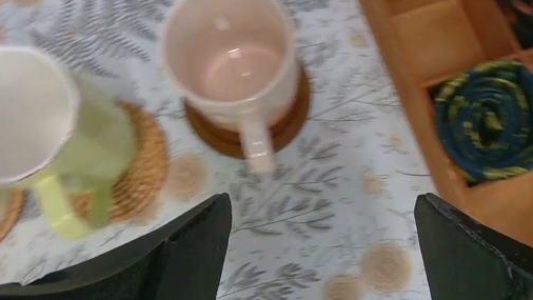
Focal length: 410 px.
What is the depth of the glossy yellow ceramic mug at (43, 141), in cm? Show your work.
Actual size: about 7.0 cm
Edge pixels: (14, 186), (83, 80)
Size in pixels = sqrt((83 - 14)^2 + (186 - 80)^2) = 126 px
Distance = focal length * actual size / size in pixels = 410 * 7.0 / 126 = 22.8 cm
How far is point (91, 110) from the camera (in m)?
0.248
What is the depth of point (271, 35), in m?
0.307
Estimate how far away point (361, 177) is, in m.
0.343
